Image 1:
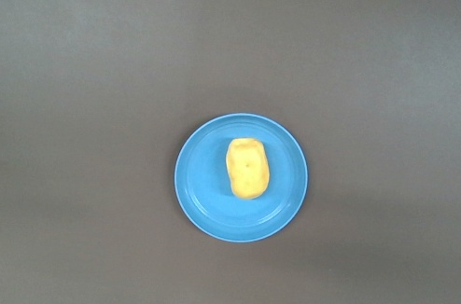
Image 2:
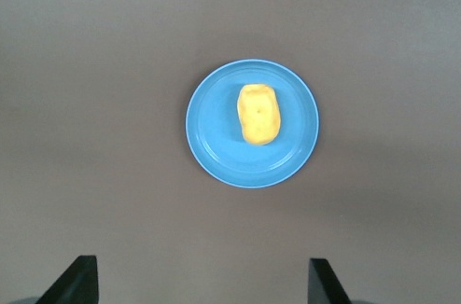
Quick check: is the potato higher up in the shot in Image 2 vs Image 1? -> yes
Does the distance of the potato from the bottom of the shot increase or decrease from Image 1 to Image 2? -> increase
